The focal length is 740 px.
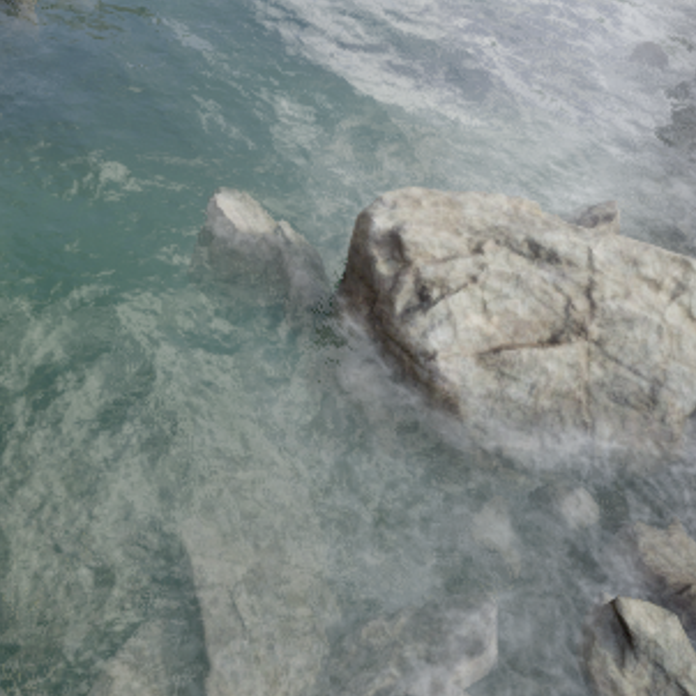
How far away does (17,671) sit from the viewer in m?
8.98

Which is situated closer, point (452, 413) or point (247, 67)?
point (452, 413)

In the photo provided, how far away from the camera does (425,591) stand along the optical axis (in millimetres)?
11572

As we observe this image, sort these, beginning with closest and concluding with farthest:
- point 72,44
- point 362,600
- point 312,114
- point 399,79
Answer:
point 362,600 < point 72,44 < point 312,114 < point 399,79

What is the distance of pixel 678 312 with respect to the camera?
45.0 ft

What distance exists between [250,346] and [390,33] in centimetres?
1451

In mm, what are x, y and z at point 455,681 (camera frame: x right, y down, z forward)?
(1182, 4032, 10042)

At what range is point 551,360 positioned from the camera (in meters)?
12.6

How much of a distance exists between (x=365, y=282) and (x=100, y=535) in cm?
569

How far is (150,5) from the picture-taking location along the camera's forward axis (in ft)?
63.0

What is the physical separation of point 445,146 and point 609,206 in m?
5.01

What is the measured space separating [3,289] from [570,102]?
17707 millimetres

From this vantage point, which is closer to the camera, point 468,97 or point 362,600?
point 362,600

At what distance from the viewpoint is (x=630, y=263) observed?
1327cm

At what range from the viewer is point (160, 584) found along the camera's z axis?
10.4 meters

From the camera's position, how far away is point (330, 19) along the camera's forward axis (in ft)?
74.7

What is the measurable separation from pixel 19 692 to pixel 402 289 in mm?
7702

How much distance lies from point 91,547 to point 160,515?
1.14m

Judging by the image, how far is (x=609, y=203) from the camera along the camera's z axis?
17098 millimetres

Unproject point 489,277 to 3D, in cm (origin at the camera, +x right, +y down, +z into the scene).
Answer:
(213, -119, 1237)

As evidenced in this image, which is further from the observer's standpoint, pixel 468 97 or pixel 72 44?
pixel 468 97

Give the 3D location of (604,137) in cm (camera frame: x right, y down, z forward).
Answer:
(687, -597, 2173)

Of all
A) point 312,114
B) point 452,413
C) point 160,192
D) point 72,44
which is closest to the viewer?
point 452,413
